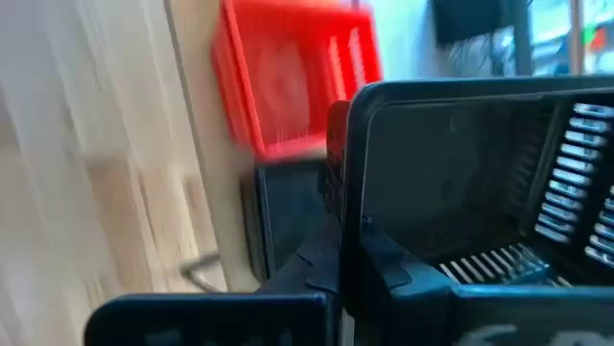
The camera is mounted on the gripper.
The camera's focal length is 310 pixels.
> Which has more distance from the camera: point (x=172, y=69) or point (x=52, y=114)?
point (x=172, y=69)
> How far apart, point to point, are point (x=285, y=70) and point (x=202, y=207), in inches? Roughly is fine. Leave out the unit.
8
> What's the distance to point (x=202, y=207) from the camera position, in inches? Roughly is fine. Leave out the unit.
16
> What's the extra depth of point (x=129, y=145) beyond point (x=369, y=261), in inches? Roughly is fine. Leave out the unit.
11
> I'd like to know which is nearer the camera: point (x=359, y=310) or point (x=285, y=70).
point (x=359, y=310)
